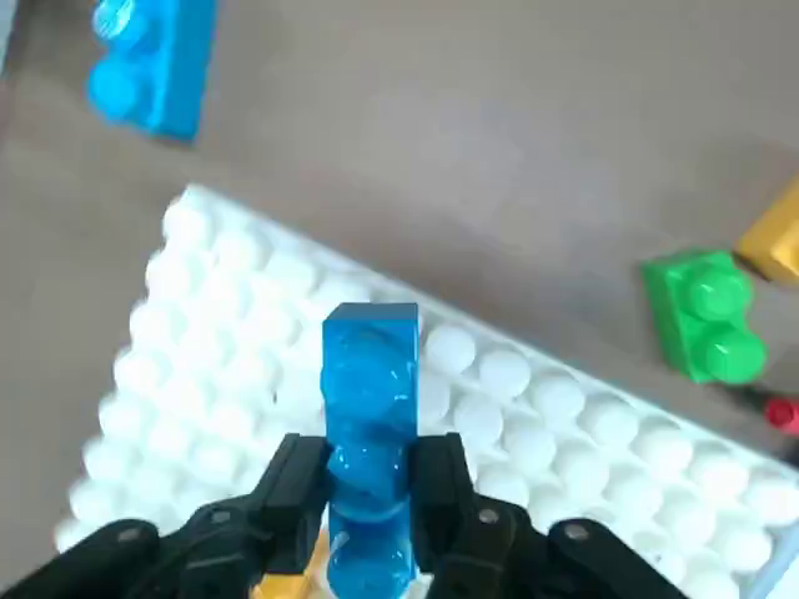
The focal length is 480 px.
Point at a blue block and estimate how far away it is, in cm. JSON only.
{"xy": [147, 84], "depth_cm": 24.4}
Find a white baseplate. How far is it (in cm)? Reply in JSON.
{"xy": [217, 371], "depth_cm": 28.1}
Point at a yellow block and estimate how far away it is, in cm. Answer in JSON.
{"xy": [769, 243], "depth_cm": 24.0}
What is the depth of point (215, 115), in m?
0.286
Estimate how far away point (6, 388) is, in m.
0.330
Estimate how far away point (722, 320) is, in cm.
22.8
